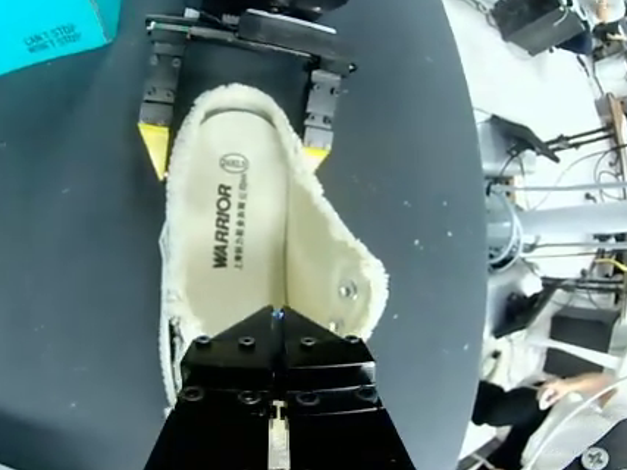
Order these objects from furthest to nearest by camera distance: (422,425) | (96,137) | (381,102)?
1. (422,425)
2. (381,102)
3. (96,137)

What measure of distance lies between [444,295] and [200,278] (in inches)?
8.62

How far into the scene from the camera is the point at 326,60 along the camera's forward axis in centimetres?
17.2

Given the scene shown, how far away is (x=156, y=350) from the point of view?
189 millimetres

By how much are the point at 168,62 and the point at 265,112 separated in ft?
0.222

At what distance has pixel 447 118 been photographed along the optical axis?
0.923 ft

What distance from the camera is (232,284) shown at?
0.186m

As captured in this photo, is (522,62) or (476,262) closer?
(476,262)

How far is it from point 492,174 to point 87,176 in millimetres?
1074

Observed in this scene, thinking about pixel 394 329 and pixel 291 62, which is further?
pixel 394 329

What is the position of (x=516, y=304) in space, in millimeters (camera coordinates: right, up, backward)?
(684, -251, -866)

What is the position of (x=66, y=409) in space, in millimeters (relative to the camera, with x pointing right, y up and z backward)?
(-187, -150, -160)

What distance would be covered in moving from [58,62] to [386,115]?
284 millimetres

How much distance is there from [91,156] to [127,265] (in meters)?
0.081

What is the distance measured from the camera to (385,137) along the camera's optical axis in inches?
9.90

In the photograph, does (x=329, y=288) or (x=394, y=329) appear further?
(x=394, y=329)

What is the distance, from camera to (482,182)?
0.299 meters

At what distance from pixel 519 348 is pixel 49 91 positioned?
5.929 feet

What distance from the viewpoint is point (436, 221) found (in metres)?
0.272

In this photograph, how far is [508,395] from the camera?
0.798 m

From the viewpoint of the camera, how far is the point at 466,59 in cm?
130.4

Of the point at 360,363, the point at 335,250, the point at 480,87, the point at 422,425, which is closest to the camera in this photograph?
the point at 360,363

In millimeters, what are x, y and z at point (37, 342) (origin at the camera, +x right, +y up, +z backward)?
(-201, -91, -154)
